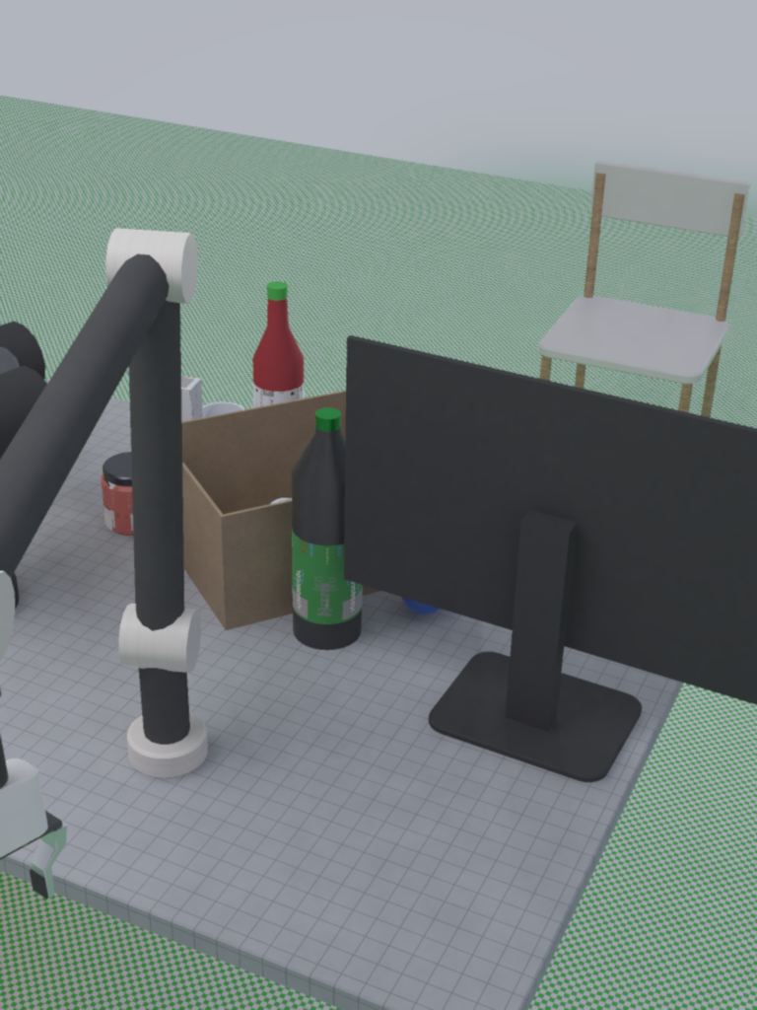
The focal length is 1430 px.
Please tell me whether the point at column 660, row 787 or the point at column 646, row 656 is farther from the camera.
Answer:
the point at column 660, row 787
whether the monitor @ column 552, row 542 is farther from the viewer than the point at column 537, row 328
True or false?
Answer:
false
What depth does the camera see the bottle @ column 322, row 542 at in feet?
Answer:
about 5.6 feet
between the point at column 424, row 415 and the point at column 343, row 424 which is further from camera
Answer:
the point at column 343, row 424
